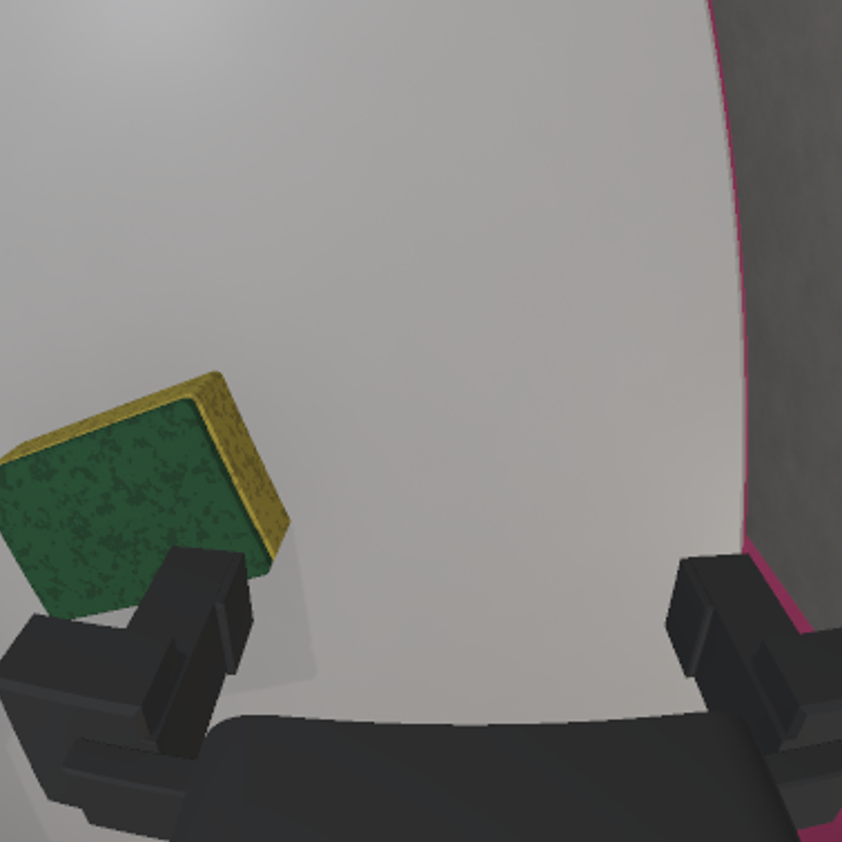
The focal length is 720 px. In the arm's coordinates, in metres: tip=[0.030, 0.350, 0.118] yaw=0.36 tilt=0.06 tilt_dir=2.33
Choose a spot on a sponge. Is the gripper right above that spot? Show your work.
Sponge: at (134, 497)
Going straight down, the gripper lands at: (459, 394)
Offset right in the picture ≈ -0.094 m
Offset up in the picture ≈ -0.026 m
Picture right, in the arm's axes = (cos(yaw), sin(yaw)) = (cos(0.36), sin(0.36)) = (0.936, 0.352)
Picture up, in the arm's axes = (-sin(yaw), cos(yaw)) = (-0.352, 0.936)
Move = offset right × picture right + offset up × picture up = -0.094 × (0.936, 0.352) + (-0.026) × (-0.352, 0.936) = (-0.079, -0.057) m
New position = tip + move = (0.030, 0.350) + (-0.079, -0.057) = (-0.049, 0.293) m
Distance to move = √((-0.079)² + (-0.057)²) = 0.097 m
Lined up (within 0.02 m)? 0.097 ≥ 0.02, so no
